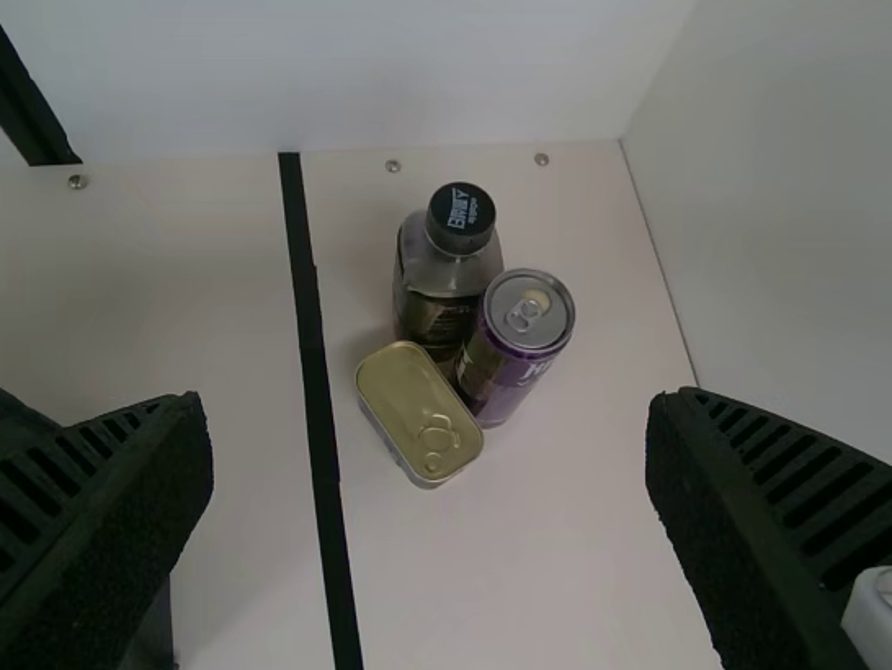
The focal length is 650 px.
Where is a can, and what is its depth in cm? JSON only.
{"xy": [526, 311], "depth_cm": 36.8}
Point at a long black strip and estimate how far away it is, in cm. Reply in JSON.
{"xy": [298, 229], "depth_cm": 53.2}
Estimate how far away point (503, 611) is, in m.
0.449
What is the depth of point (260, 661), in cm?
41.1
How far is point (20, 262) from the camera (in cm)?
48.2
